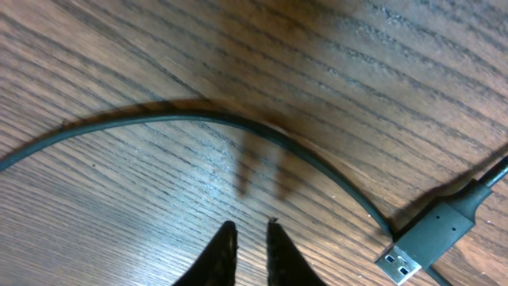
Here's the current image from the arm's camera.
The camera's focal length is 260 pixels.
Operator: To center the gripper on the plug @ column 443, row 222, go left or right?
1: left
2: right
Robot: 2
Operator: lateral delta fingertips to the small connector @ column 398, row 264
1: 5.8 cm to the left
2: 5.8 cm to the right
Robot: 2
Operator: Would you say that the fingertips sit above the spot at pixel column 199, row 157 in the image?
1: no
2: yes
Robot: 1
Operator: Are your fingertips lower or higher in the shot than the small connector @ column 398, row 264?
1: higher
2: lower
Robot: 1
